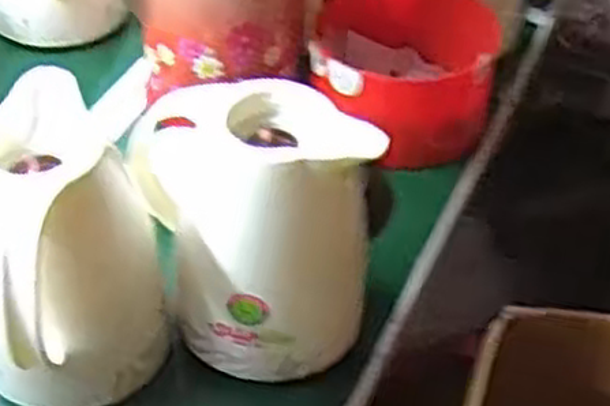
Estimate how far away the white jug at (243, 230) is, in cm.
69.7
